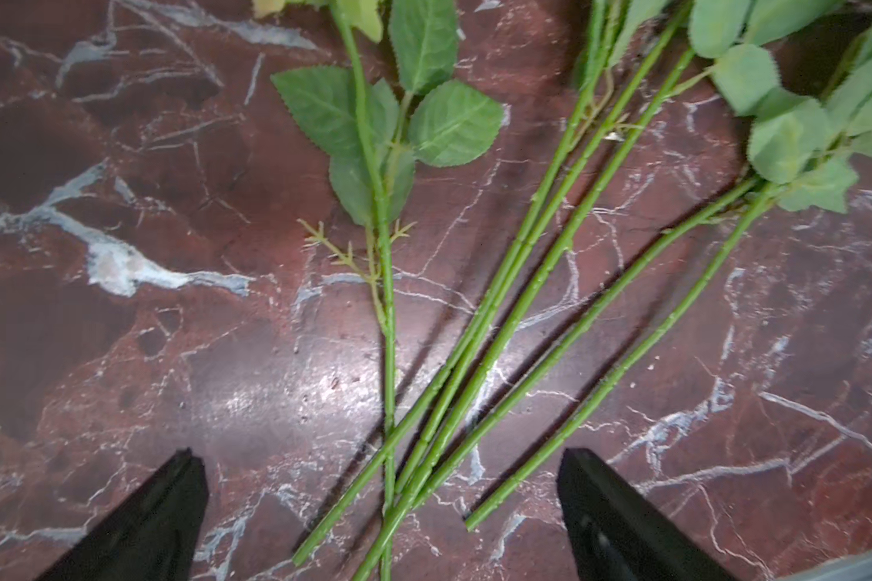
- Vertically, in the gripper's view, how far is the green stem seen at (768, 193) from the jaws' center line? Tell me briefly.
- Around 1.0 cm up, I think.
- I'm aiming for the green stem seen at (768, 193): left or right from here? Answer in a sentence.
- The answer is right.
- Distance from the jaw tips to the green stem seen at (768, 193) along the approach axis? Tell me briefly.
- 15.0 cm along the approach axis.
